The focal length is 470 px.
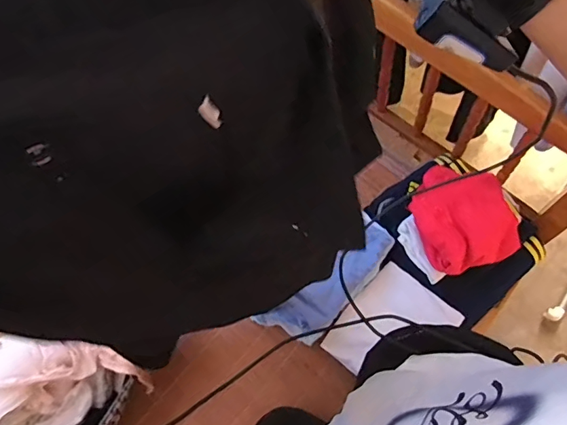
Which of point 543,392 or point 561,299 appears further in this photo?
point 561,299

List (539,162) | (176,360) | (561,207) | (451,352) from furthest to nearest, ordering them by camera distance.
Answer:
(539,162)
(176,360)
(561,207)
(451,352)

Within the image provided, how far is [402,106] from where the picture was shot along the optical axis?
1542 mm

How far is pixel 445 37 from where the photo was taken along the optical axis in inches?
12.19

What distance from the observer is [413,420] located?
1.077 feet

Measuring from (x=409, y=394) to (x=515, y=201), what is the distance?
0.73 m

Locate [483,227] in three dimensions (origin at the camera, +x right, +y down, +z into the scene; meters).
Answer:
(0.383, 0.028, 0.854)

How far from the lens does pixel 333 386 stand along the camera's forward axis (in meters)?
0.92

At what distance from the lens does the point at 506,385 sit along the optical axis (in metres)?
0.31

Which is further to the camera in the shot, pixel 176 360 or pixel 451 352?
pixel 176 360

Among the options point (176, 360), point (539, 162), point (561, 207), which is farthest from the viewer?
point (539, 162)

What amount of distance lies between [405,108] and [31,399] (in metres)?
1.26

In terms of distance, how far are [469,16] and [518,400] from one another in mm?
249

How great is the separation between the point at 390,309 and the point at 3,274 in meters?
0.68

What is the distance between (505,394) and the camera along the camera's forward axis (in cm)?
29.7

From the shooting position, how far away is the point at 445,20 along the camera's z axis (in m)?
0.30

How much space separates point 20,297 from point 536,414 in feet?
1.01

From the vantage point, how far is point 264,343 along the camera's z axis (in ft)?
3.20

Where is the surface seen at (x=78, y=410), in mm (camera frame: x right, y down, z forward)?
(-351, 348, 874)

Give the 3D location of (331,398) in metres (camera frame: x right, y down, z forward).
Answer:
(0.098, 0.368, 0.911)

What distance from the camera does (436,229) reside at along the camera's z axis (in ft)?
2.80

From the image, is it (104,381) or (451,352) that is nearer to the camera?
(451,352)

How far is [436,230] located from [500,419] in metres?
0.62
